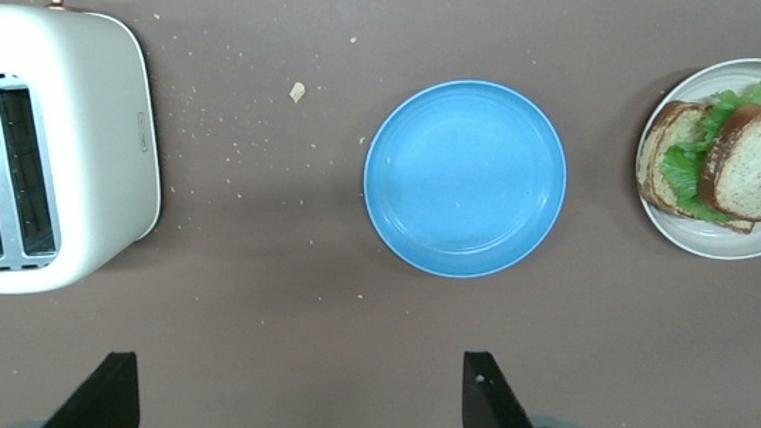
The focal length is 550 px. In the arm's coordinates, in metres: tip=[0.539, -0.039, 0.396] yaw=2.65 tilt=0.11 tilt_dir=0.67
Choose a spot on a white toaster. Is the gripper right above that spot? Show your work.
White toaster: at (27, 98)
Going straight down, the gripper lands at: (345, 140)
Error right in the picture ≈ -0.242 m
Error up in the picture ≈ 0.059 m
Picture right, in the arm's axes = (cos(yaw), sin(yaw)) = (cos(2.65), sin(2.65)) = (-0.882, 0.472)
Picture up, in the arm's axes = (-sin(yaw), cos(yaw)) = (-0.472, -0.882)
Move = error right × picture right + error up × picture up = -0.242 × (-0.882, 0.472) + 0.059 × (-0.472, -0.882) = (0.186, -0.166) m
New position = tip + move = (0.539, -0.039) + (0.186, -0.166) = (0.725, -0.205) m
Length of the move = √(0.186² + (-0.166)²) = 0.249 m
Lined up (within 0.02 m)? 0.249 ≥ 0.02, so no
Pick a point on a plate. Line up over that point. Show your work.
Plate: at (464, 167)
Going straight down, the gripper lands at: (345, 140)
Error right in the picture ≈ 0.120 m
Error up in the picture ≈ -0.029 m
Picture right, in the arm's axes = (cos(yaw), sin(yaw)) = (cos(2.65), sin(2.65)) = (-0.882, 0.472)
Picture up, in the arm's axes = (-sin(yaw), cos(yaw)) = (-0.472, -0.882)
Move = error right × picture right + error up × picture up = 0.120 × (-0.882, 0.472) + (-0.029) × (-0.472, -0.882) = (-0.092, 0.082) m
New position = tip + move = (0.539, -0.039) + (-0.092, 0.082) = (0.447, 0.043) m
Length of the move = √((-0.092)² + 0.082²) = 0.123 m
Lined up already (within 0.02 m)? 0.123 ≥ 0.02, so no
